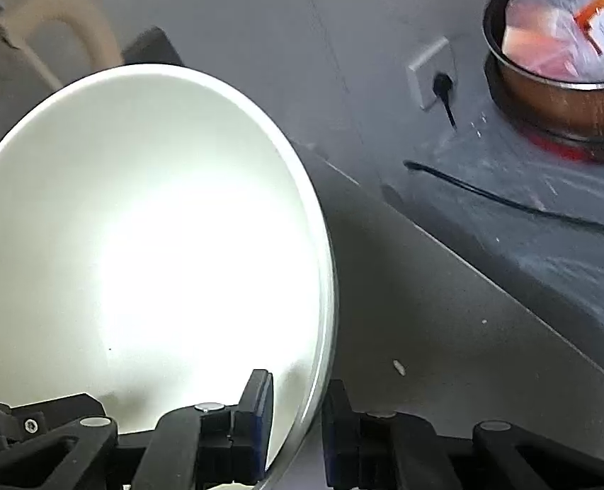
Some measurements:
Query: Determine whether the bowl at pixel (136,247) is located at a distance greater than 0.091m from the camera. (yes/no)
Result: yes
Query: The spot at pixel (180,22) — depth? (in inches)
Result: 18.0in
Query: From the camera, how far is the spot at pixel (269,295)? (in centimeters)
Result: 16.5cm
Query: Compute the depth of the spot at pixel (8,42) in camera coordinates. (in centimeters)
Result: 25.7cm
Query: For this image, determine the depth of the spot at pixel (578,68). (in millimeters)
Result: 474mm
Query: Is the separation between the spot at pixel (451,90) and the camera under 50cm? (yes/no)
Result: no
